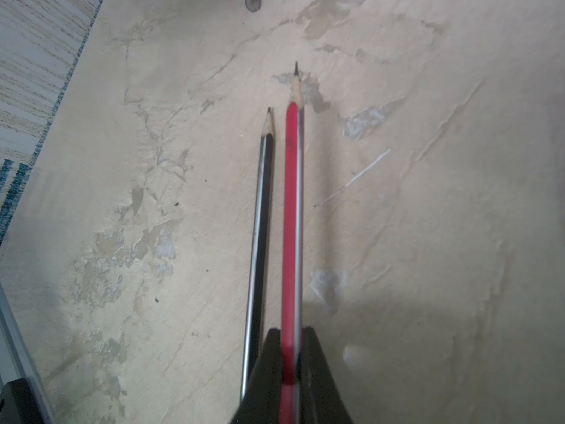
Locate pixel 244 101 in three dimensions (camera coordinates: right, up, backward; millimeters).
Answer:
(-23, 64, -147)

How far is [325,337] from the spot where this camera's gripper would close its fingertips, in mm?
15

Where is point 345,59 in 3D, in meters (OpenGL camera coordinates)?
(0.032, 0.071, -0.119)

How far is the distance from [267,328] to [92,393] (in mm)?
146

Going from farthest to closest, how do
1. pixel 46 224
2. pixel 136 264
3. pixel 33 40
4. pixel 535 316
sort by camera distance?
pixel 33 40
pixel 46 224
pixel 136 264
pixel 535 316

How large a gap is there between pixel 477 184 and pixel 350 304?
63mm

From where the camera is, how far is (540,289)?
0.07 meters

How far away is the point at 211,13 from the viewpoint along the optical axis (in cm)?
18.2

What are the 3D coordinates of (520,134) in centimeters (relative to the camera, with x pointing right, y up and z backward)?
(8.3, 2.5, -8.0)

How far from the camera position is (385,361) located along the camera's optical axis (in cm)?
8.7

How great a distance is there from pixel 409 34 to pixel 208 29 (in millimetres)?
145

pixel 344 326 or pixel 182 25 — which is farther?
pixel 182 25

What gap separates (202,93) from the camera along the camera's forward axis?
6.62 inches

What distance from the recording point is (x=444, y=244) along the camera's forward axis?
0.09 m

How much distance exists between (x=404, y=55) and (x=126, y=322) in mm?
214

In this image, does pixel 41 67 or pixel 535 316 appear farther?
pixel 41 67

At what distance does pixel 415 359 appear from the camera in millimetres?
83

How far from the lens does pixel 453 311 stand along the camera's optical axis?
0.08 meters

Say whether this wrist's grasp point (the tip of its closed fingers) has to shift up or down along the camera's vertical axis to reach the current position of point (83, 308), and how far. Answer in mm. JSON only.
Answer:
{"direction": "down", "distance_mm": 20}

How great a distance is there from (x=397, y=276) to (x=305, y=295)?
39 mm

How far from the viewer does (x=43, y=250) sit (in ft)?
0.79

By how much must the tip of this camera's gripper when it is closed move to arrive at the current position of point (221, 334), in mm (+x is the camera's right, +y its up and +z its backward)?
(-35, -9, -29)

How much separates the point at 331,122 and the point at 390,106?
0.088 feet

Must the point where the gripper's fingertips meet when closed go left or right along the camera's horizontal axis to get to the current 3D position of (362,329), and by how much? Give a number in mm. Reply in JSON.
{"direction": "right", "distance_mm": 28}

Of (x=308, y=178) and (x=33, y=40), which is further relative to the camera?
(x=33, y=40)

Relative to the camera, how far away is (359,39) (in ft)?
0.38

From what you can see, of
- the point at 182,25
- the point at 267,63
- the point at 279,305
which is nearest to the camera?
the point at 279,305
